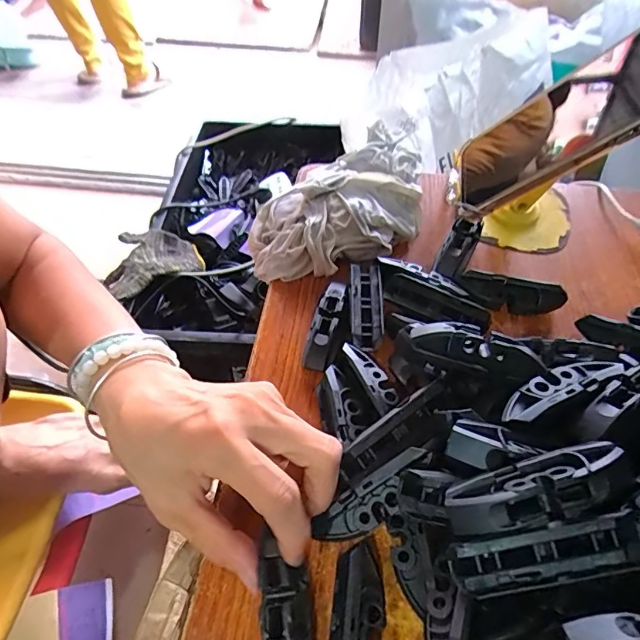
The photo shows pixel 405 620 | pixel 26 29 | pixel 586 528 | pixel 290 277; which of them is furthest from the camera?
pixel 26 29

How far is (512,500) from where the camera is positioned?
6.94 inches

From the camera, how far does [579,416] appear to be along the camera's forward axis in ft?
0.701

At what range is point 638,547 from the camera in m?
0.179

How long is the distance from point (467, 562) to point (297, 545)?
0.072 m

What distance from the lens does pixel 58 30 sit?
2.179m

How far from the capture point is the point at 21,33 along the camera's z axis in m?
2.175

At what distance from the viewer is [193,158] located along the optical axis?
3.256 feet

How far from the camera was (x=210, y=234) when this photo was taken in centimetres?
85.1

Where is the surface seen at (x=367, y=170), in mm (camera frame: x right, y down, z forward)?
(38, -121, 379)

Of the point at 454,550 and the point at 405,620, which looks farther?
the point at 405,620

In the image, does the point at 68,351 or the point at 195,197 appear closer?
the point at 68,351

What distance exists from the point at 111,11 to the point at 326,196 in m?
1.681

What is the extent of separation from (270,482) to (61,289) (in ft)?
0.682

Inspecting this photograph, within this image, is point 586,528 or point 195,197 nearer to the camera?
point 586,528

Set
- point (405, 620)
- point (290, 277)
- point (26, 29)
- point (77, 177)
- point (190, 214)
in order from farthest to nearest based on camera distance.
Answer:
1. point (26, 29)
2. point (77, 177)
3. point (190, 214)
4. point (290, 277)
5. point (405, 620)

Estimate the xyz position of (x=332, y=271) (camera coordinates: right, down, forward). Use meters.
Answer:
(0.009, -0.036, 0.342)

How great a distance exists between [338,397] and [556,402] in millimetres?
111

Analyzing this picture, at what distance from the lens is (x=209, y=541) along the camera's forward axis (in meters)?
0.214

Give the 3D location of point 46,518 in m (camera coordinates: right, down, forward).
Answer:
(-0.255, 0.186, 0.436)

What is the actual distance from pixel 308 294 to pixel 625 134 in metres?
0.216

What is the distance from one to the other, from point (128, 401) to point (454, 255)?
0.242 m

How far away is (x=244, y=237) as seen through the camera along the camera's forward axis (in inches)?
32.46
